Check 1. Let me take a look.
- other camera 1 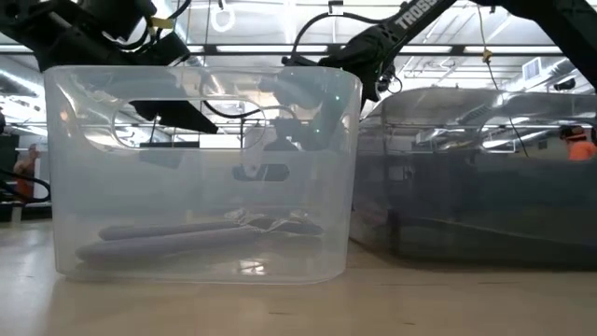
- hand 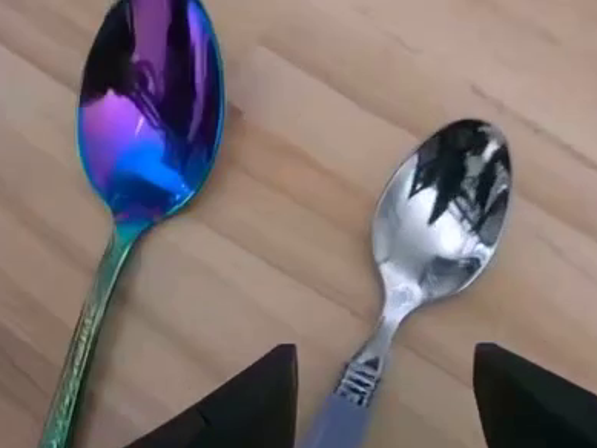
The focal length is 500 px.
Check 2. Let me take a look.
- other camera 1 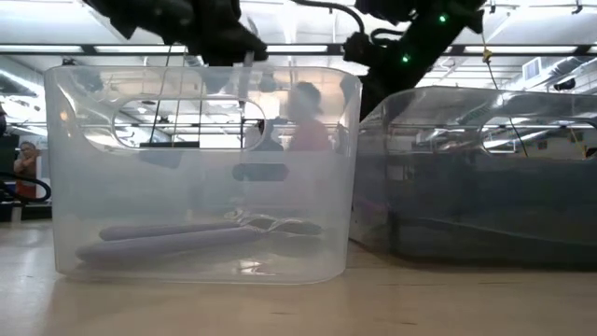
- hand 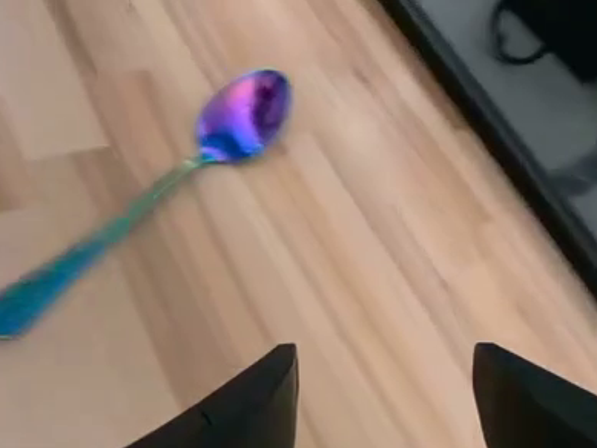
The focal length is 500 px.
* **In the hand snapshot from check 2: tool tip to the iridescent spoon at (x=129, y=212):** 19.6 centimetres.
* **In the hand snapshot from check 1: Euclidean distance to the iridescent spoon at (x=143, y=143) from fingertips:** 8.7 centimetres.
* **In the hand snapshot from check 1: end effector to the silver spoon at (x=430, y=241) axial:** 3.0 centimetres.
